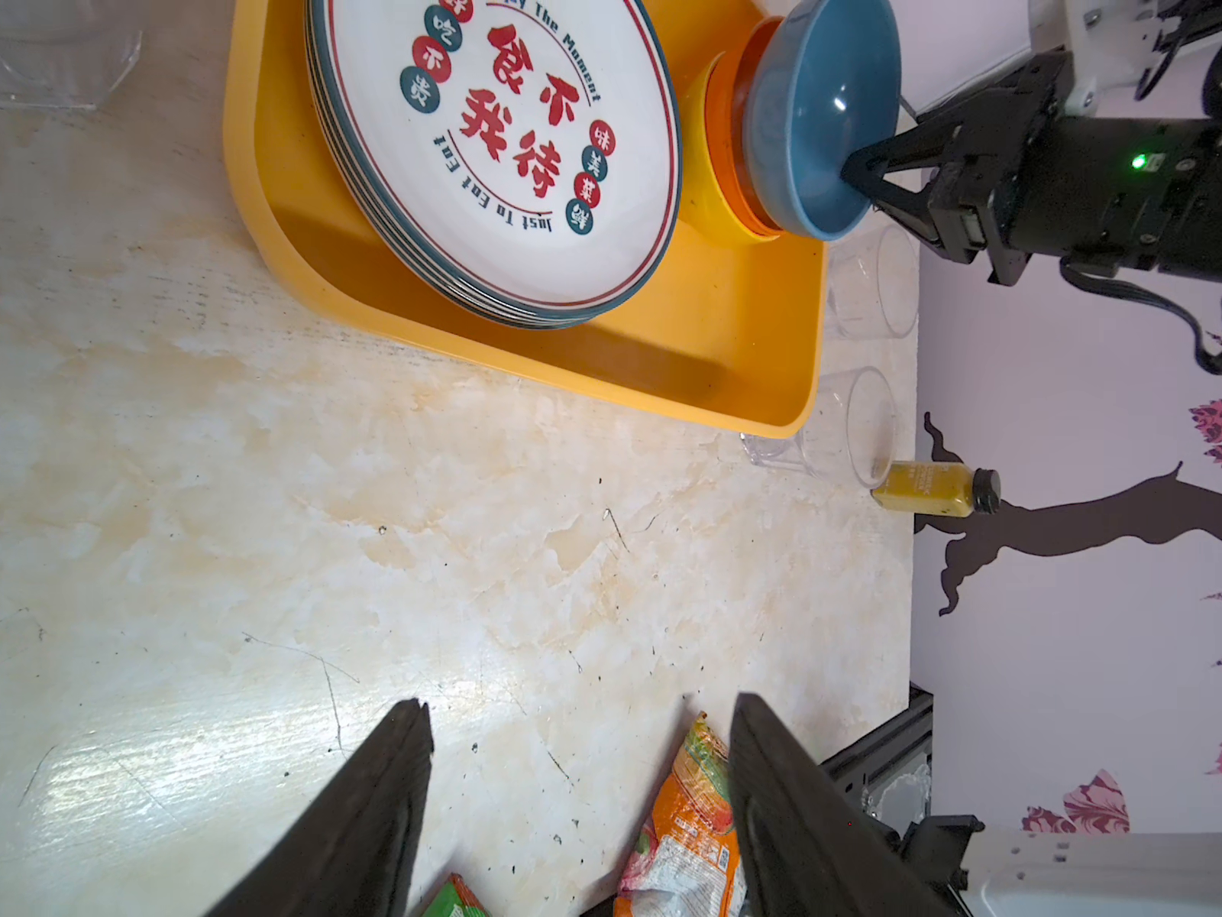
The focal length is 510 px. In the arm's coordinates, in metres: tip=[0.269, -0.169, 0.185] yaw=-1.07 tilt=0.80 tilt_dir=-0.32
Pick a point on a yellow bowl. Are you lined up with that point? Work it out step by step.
Yellow bowl: pixel (706, 215)
Where the gripper would land, going straight down: (332, 572)
Gap right in the image ≈ 0.204 m
Gap up in the image ≈ 0.193 m
Image right, in the arm's axes = (cos(yaw), sin(yaw)) = (cos(-1.07), sin(-1.07)) = (0.480, -0.877)
Image up, in the arm's axes = (-sin(yaw), cos(yaw)) = (0.877, 0.480)
Move = gap right × image right + gap up × image up = 0.204 × (0.480, -0.877) + 0.193 × (0.877, 0.480) = (0.267, -0.086) m
Target = tip + move = (0.269, -0.169) + (0.267, -0.086) = (0.536, -0.255) m
Distance to move = √(0.267² + (-0.086)²) = 0.281 m
Lined up (within 0.02 m)? 0.281 ≥ 0.02, so no
